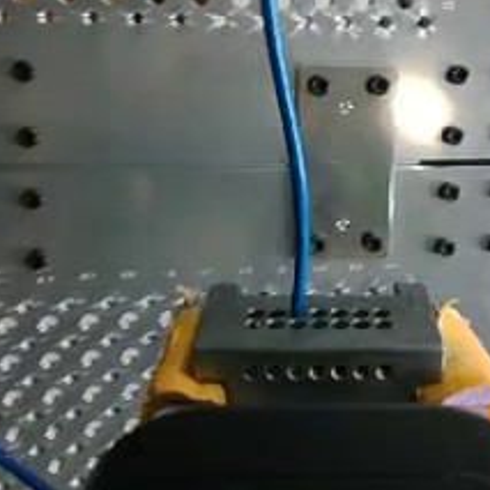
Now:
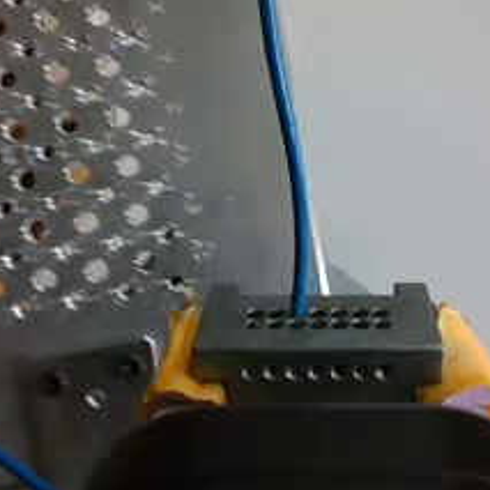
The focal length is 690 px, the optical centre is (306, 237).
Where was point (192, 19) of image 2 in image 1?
out of view
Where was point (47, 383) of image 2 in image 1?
[310, 86]
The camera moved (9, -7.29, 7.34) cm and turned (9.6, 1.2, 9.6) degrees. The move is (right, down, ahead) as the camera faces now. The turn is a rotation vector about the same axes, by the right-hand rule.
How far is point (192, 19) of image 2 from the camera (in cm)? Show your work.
Same point in image 1: out of view, so can't triangulate
Estimated depth ≈ 28.4 cm
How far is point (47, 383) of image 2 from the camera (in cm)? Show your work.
Same point in image 1: (310, 86)
Lens distortion: small
Corrected for the turn = (310, 86) rotated by (-9.6, -1.2, -9.6) degrees = (281, 206)
Disparity in x = 281 - 47 = 234 px
Pixels from centre = 281 - 306 = -25 px
Depth = (focal length × move right - pixels from centre × move ahead) / disparity = (690 × 9 - (-25) × 7.34) / 234 = (6210 - (-183.5)) / 234 = 6393.5 / 234 = 27.3 cm
